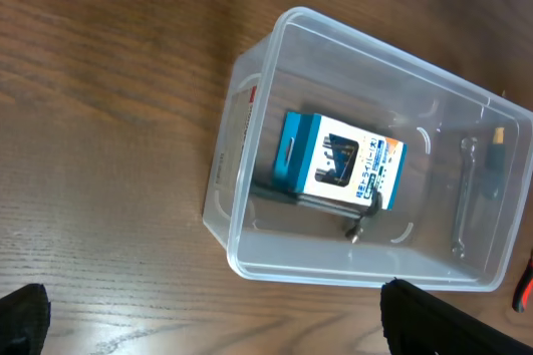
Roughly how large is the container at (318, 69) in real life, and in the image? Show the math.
True span: about 31.5 cm
Opposite edges: (220, 130), (524, 199)
Span in pixels = sqrt((524 - 220)^2 + (199 - 130)^2) = 312 px
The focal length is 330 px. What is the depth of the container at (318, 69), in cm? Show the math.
Distance from the camera = focal length * true span / span in pixels = 330 * 31.5 / 312 = 33.3 cm
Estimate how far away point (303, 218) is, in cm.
35.1
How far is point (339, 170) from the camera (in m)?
0.323
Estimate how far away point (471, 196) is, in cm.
36.7
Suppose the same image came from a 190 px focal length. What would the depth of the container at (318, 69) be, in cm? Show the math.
Distance from the camera = focal length * true span / span in pixels = 190 * 31.5 / 312 = 19.2 cm
